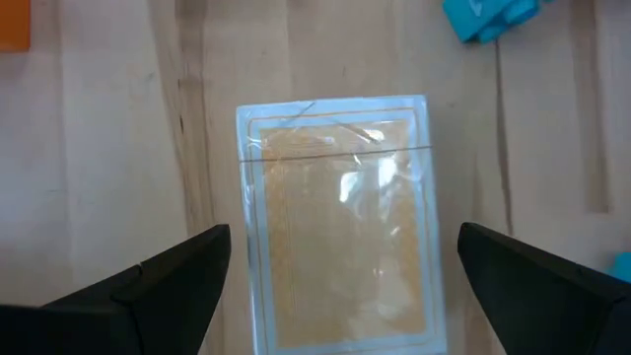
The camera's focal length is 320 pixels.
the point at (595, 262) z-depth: 0.124 metres
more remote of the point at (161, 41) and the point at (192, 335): The point at (161, 41)
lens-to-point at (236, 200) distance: 0.116 metres
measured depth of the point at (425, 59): 0.121 metres
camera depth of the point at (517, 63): 0.123 metres
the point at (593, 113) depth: 0.124 metres
